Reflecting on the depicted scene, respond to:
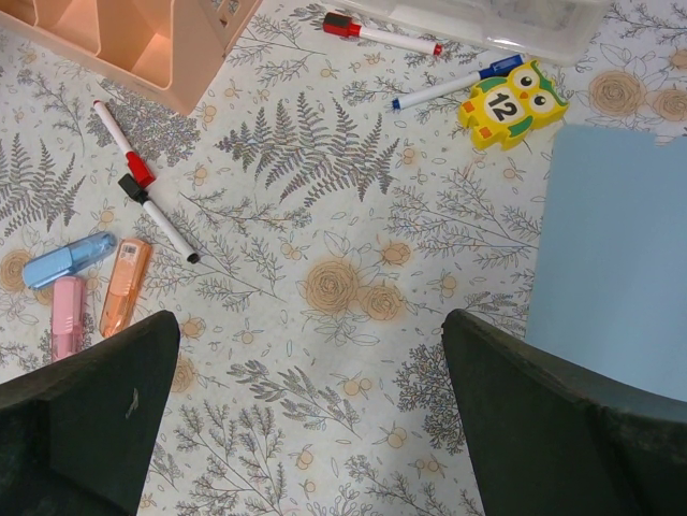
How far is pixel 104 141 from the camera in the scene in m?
0.42

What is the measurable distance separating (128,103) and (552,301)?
0.40 metres

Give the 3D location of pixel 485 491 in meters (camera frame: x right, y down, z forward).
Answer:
(0.035, 0.058, 0.117)

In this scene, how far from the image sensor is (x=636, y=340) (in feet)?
1.08

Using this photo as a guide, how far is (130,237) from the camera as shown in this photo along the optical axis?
393 millimetres

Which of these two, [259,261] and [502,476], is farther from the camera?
[259,261]

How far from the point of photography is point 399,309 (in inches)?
13.90

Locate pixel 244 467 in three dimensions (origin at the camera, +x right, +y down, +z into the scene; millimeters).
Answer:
(-75, 156, 340)

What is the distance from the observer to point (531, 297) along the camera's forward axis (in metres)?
0.34

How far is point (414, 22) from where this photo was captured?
0.40m

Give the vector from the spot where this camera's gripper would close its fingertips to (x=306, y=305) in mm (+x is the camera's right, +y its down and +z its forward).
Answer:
(-19, 17, 213)

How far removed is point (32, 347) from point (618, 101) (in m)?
0.52

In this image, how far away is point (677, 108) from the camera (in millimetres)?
363

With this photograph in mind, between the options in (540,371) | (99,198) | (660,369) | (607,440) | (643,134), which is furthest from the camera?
(99,198)

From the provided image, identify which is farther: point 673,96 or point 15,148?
point 15,148

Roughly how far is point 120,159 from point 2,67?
189mm

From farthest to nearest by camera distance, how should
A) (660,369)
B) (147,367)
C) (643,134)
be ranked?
(643,134), (660,369), (147,367)

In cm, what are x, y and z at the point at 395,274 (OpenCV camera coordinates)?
(3.9, 1.3, 35.9)

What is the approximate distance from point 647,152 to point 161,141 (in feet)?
1.30

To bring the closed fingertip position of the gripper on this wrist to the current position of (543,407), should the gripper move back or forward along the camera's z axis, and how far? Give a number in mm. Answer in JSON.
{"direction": "back", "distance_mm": 61}

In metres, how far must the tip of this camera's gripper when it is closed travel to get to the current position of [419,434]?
0.22

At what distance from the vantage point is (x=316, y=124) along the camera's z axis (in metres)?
0.40

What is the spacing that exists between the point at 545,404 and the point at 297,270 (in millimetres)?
292

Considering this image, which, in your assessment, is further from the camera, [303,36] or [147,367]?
[303,36]

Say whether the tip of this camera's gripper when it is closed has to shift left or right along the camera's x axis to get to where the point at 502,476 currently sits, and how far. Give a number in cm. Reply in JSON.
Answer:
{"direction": "right", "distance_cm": 4.7}

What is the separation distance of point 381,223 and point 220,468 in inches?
8.83

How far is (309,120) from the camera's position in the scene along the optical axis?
0.40 m
